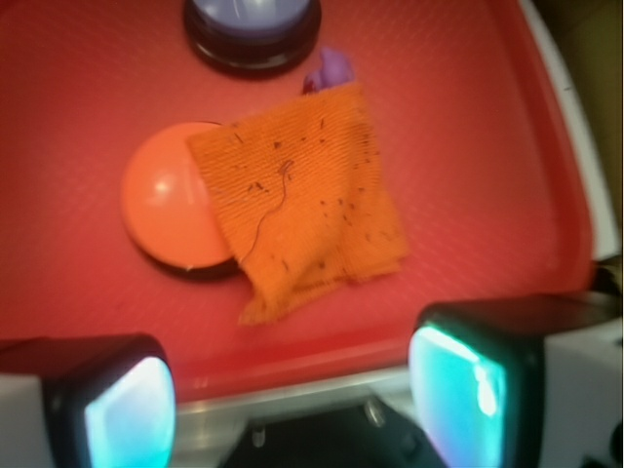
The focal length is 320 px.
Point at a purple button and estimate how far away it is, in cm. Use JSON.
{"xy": [252, 23], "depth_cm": 18.0}
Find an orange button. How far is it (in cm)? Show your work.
Pixel: (166, 206)
Edges: (167, 127), (178, 267)
Size in the image = sqrt((178 - 167)^2 + (267 - 127)^2) = 140 px
Actual size ≈ 6.9 cm
Depth = focal length * actual size / size in the image = 320 * 6.9 / 140 = 15.8 cm
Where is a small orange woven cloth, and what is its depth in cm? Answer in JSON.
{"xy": [301, 199], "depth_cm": 15.1}
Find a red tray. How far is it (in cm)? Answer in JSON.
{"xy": [78, 97], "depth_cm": 18.9}
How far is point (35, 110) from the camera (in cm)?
18.5
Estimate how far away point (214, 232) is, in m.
0.152
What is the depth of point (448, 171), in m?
0.207
